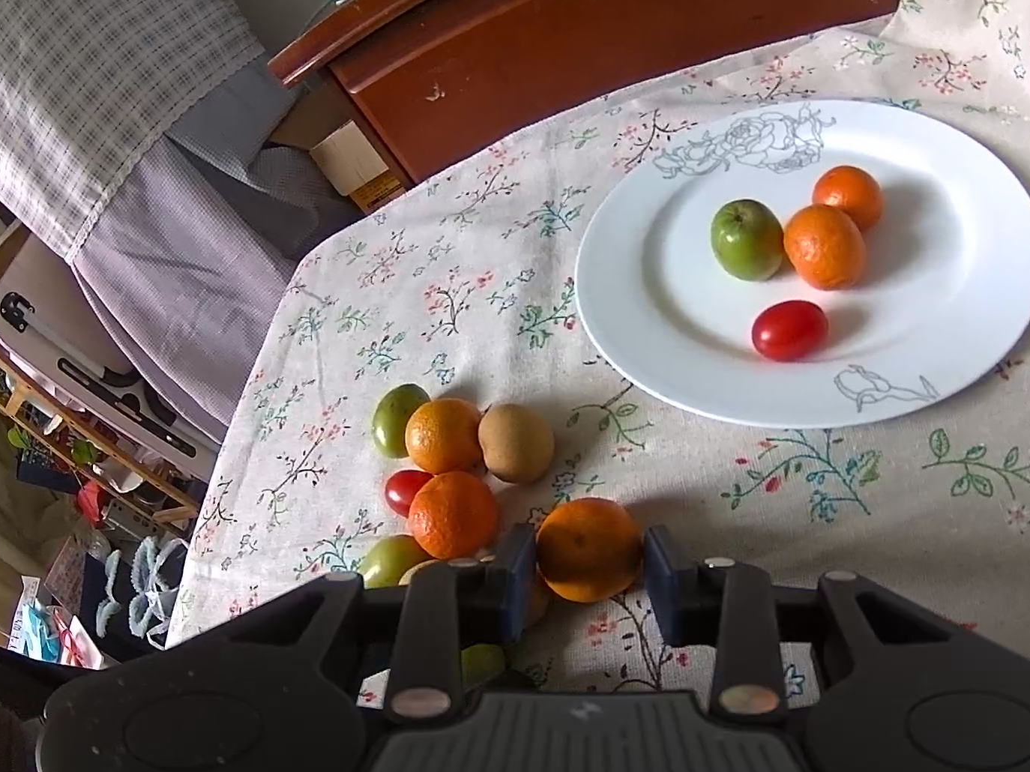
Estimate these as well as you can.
which is nearer, the white plate located at (947, 294) or the orange located at (589, 544)
(A) the white plate
(B) the orange
(B)
What's the length of the vector from the green fruit located at (747, 233) to the orange located at (589, 544)?
(A) 126 millimeters
(B) 326 millimeters
(C) 203 millimeters
(A)
I'd like to know the width of the red cherry tomato located at (788, 331).
(A) 32 millimeters
(B) 54 millimeters
(C) 19 millimeters
(C)
